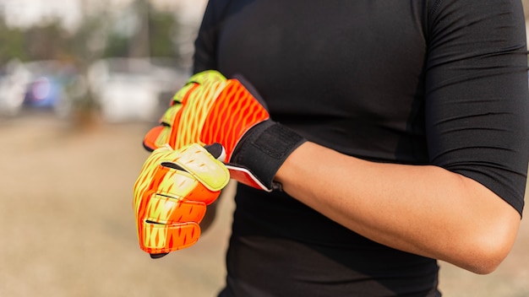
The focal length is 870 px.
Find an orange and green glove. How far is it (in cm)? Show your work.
Location: (226, 127)
Opposite edges: (172, 100), (287, 156)
Size in pixels = √((287 - 172)² + (156 - 100)²) = 128 px
Actual size ≈ 15.1 cm
Distance = focal length × actual size / size in pixels = 870 × 15.1 / 128 = 102.6 cm
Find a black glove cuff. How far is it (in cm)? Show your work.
Location: (265, 150)
Opposite edges: (247, 168), (289, 129)
Size in pixels = √((289 - 247)² + (168 - 129)²) = 57 px
Actual size ≈ 6.5 cm
Distance = focal length × actual size / size in pixels = 870 × 6.5 / 57 = 99.2 cm
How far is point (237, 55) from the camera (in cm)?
114.3
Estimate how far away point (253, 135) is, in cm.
100.8
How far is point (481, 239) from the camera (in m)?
0.893
